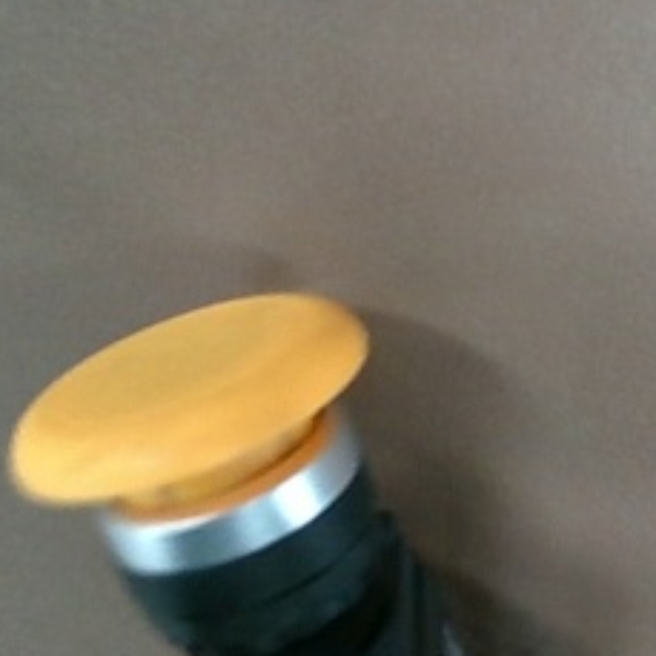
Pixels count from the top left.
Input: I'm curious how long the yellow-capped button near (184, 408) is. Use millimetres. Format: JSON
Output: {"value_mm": 39}
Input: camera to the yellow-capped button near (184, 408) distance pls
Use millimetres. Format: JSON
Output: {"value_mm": 113}
